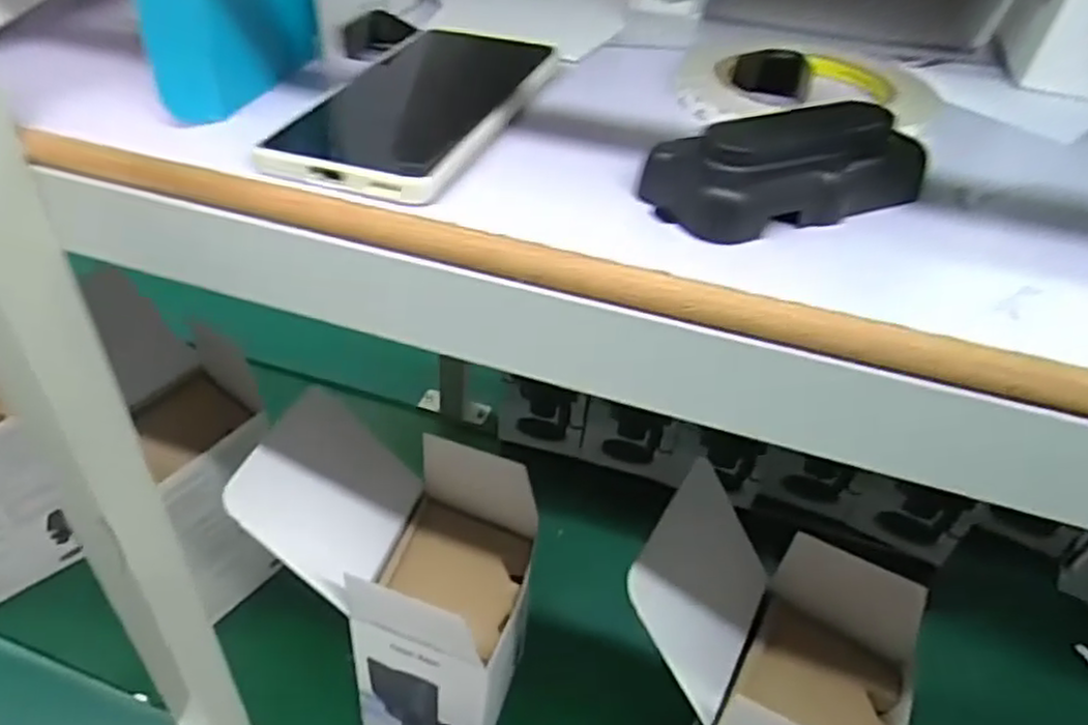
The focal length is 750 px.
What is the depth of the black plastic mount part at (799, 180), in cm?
27.0
